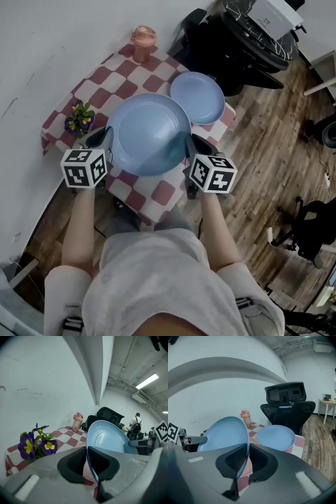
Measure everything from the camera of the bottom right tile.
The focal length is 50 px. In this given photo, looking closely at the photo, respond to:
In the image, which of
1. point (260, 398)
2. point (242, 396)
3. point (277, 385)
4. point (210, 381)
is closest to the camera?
point (277, 385)

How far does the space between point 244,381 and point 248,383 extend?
0.075 metres

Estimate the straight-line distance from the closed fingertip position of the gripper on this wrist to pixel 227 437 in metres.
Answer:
0.088

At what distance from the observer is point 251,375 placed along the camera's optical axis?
0.595 metres

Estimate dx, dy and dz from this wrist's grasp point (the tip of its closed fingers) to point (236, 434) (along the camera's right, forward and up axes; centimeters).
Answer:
(-3.7, 4.6, 0.3)

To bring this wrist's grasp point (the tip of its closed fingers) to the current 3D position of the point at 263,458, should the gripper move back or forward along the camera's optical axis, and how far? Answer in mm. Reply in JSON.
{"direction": "back", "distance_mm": 42}

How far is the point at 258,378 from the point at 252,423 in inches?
29.94

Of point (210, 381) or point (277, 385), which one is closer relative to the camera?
point (277, 385)

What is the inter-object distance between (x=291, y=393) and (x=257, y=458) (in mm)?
386

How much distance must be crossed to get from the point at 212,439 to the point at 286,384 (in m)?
0.462

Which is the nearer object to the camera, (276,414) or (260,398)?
(276,414)

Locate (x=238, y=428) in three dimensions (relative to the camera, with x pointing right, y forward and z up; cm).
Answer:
(-4.4, 15.6, -2.9)

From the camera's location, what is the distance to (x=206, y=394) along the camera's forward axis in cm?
31.9

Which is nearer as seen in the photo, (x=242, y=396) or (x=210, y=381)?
(x=210, y=381)

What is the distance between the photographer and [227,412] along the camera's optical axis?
0.480m

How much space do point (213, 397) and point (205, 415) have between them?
0.600 feet

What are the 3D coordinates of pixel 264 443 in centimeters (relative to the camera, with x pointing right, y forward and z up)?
(8.2, 29.0, -14.4)

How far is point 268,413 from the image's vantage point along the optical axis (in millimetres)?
546

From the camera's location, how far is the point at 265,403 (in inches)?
34.11

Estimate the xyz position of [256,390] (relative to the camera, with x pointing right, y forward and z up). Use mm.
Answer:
(73, 688, 454)

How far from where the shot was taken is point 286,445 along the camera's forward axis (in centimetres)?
24.4

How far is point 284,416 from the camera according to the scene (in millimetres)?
442

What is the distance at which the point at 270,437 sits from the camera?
1.074 feet

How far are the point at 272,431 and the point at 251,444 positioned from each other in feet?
1.050

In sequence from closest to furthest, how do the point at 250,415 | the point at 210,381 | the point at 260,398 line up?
1. the point at 210,381
2. the point at 250,415
3. the point at 260,398

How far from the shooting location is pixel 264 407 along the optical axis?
1.606ft

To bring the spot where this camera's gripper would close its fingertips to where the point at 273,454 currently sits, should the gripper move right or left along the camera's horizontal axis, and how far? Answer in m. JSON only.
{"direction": "right", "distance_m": 0.046}
